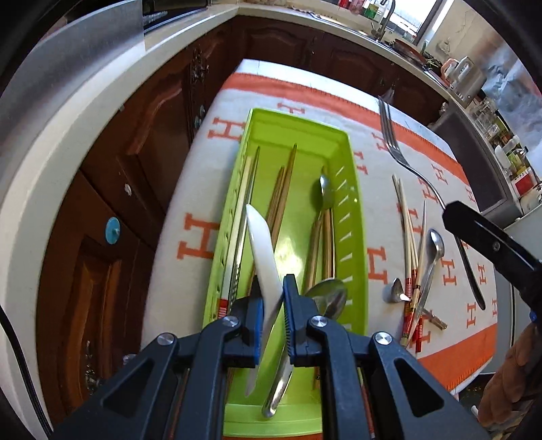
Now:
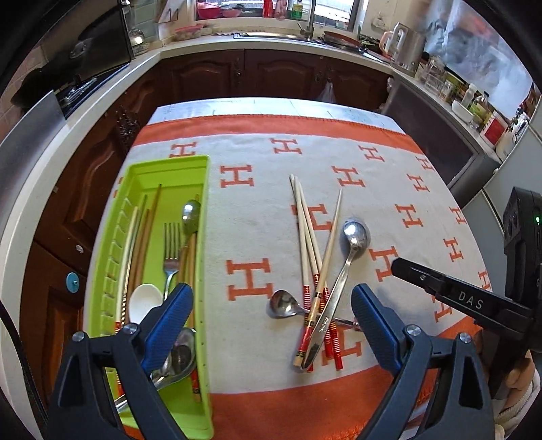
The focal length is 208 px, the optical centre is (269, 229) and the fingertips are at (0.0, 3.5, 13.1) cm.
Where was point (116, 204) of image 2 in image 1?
[242, 148]
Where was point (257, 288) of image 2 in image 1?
[377, 273]
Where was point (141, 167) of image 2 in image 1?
[266, 114]
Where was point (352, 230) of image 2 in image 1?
[435, 238]
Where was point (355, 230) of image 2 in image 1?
[437, 238]
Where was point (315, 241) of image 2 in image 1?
[414, 240]
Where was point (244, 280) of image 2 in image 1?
[368, 264]
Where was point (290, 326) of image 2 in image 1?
[395, 312]
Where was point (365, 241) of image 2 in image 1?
[442, 249]
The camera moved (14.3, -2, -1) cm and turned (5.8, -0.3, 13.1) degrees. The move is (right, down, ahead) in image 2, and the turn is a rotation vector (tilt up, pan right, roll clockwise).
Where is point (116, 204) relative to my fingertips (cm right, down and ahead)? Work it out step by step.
In image 1: (242, 148)
Lens distortion: too large to triangulate
Estimated depth ≈ 19.5 cm
Right of the camera ≈ -18.0 cm
Down from the camera ≈ -2.9 cm
Offset = (right, down, depth) − fingertips = (-18.0, -2.9, 19.5) − (0.0, 3.5, 13.1) = (-18.0, -6.4, 6.4) cm
Between the fingers? no
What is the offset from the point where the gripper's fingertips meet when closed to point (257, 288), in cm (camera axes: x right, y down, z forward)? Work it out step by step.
In image 1: (377, 273)
Lens distortion: too large to triangulate
Estimated depth ≈ 21.0 cm
Right of the camera ≈ -1.3 cm
Down from the camera ≈ 6.1 cm
Offset = (right, down, depth) − fingertips = (-1.3, 6.1, 21.0) − (0.0, 3.5, 13.1) = (-1.3, 2.6, 7.9) cm
Between the fingers? no
